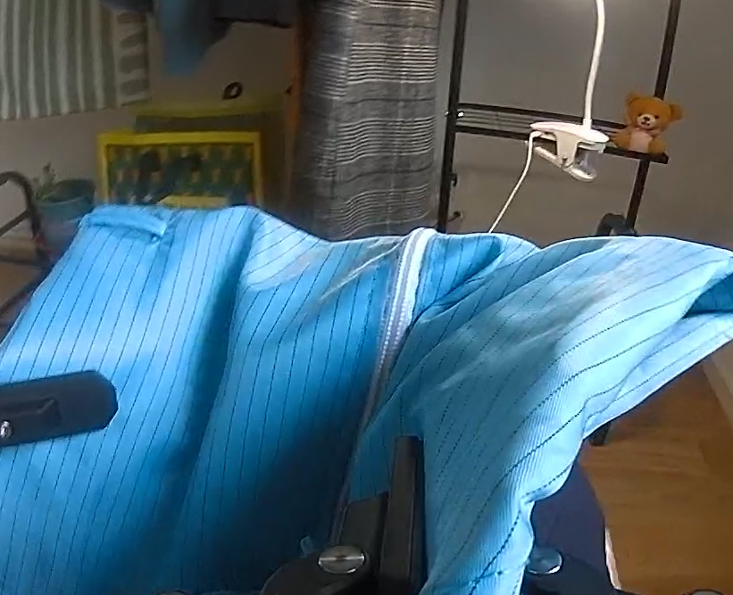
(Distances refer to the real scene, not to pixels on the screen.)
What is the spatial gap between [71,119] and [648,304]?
4.073 feet

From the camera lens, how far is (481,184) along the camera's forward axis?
4.215 feet

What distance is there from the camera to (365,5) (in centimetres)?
62.9

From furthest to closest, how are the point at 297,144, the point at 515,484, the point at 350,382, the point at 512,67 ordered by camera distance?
the point at 512,67 > the point at 297,144 > the point at 350,382 > the point at 515,484

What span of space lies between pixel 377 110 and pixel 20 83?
80.1 centimetres

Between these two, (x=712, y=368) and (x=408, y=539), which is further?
(x=712, y=368)

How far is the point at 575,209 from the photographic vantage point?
1.239 m

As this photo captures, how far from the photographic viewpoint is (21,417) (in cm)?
12.4

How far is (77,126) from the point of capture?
1050mm

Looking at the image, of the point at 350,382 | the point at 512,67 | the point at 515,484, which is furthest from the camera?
the point at 512,67

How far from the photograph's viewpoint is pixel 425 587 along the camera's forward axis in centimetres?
7.6

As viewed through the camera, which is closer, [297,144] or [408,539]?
[408,539]

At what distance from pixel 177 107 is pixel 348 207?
0.464m

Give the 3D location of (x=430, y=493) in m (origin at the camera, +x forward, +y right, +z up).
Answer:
(0.095, 0.011, -0.035)

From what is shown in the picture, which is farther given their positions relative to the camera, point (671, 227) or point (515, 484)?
point (671, 227)

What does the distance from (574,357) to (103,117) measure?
1184mm

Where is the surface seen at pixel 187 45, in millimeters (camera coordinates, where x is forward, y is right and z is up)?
(652, -243, 329)

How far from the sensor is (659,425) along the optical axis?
1.046 m

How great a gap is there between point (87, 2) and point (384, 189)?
69.2 centimetres

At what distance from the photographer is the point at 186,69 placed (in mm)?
687

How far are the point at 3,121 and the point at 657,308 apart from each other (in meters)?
1.392

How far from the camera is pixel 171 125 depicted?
973 millimetres

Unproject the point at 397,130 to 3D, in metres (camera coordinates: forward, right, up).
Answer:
(0.777, 0.042, 0.241)
